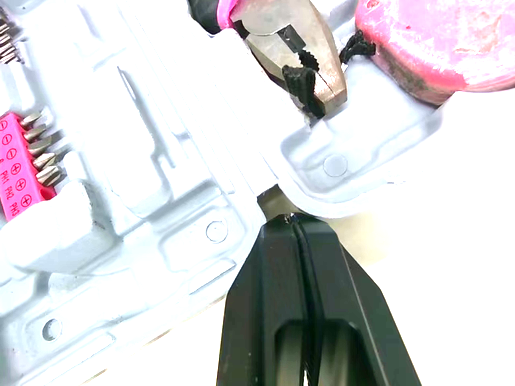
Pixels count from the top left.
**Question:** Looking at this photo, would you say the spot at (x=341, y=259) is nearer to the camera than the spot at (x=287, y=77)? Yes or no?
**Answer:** yes

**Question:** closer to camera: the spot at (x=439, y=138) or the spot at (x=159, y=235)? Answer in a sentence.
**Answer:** Of the spot at (x=439, y=138) and the spot at (x=159, y=235), the lower depth value goes to the spot at (x=439, y=138).

